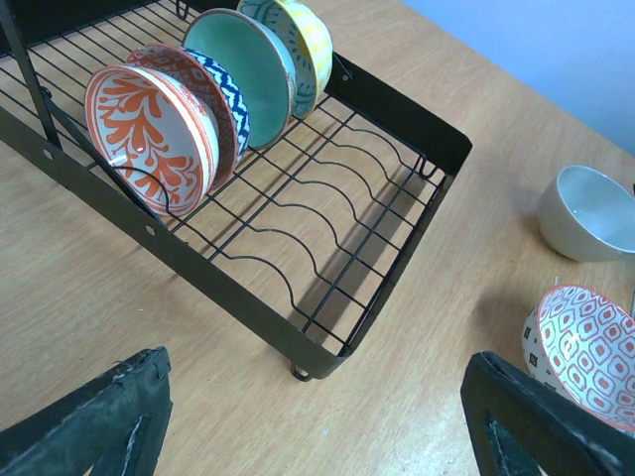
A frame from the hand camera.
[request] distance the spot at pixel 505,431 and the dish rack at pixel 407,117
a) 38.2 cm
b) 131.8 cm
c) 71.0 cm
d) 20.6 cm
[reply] a)
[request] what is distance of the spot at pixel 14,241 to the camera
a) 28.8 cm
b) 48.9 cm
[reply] a)
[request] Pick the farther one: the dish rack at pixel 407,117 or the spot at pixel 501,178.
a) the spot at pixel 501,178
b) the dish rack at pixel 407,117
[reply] a)
